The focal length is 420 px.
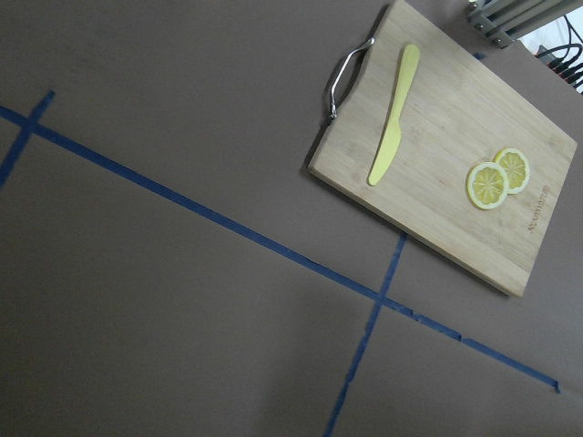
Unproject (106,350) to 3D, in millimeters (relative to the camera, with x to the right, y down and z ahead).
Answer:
(-177, 123, 402)

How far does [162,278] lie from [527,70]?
0.548 meters

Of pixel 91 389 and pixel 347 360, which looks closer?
pixel 91 389

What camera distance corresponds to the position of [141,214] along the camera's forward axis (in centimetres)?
41.6

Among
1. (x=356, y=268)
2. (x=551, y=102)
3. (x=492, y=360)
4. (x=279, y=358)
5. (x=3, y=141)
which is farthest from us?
(x=551, y=102)

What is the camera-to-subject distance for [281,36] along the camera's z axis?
1.534ft

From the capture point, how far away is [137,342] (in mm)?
411

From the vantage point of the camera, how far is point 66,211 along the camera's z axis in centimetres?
39.5

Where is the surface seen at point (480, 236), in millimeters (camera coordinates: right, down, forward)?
(236, 19, 531)

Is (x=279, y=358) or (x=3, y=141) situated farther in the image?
(x=279, y=358)

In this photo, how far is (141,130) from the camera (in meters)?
0.418

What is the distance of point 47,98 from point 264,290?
0.280 metres

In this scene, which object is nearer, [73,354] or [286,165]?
[73,354]

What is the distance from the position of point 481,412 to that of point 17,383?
1.721ft

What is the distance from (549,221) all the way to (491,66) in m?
0.228

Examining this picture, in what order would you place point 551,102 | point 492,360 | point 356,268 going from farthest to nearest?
point 551,102 > point 492,360 > point 356,268

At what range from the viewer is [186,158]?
0.431 metres

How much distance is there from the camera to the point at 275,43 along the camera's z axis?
18.30 inches

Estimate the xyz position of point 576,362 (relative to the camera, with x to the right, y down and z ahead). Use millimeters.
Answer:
(403, 201, 597)

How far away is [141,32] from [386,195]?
310 millimetres

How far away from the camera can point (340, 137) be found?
1.544 ft

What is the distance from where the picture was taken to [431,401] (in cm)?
51.7

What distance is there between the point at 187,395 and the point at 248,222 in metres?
0.185
